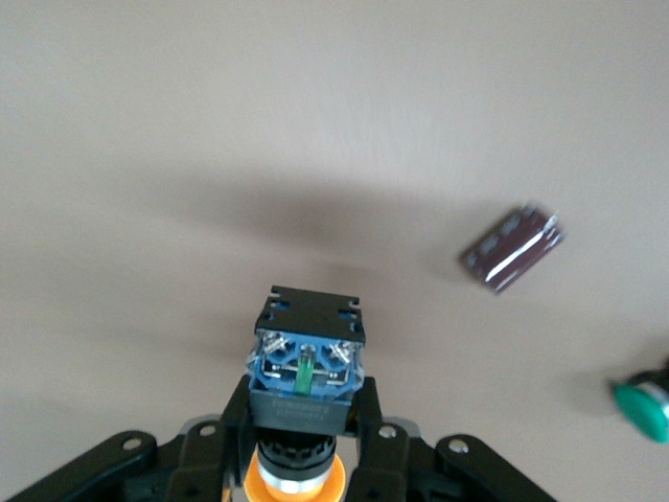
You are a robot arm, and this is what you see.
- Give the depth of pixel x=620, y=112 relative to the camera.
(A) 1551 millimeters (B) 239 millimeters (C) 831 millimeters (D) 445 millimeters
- (B)
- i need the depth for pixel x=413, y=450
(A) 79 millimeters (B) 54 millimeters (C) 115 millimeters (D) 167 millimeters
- (C)
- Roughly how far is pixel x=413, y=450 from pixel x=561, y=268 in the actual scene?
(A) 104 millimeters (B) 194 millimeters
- (B)
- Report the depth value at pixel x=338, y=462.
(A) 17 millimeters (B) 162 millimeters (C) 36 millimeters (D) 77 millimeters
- (B)
